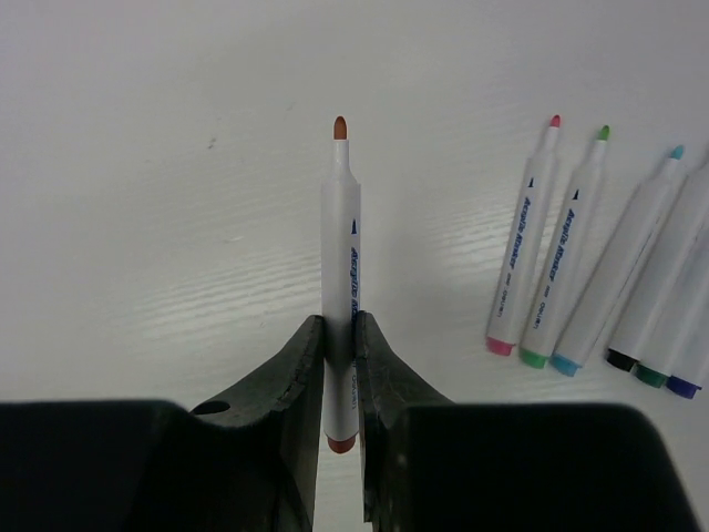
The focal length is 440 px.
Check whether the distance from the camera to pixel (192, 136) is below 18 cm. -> No.
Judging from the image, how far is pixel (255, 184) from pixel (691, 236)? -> Approximately 20.4 cm.
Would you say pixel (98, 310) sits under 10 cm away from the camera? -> No.
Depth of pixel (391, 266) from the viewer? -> Approximately 21.3 cm.
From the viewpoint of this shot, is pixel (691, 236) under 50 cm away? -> Yes.
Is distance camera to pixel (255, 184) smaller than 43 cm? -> Yes.
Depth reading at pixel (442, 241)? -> Approximately 21.0 cm.
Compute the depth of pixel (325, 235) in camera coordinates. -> Approximately 13.7 cm.
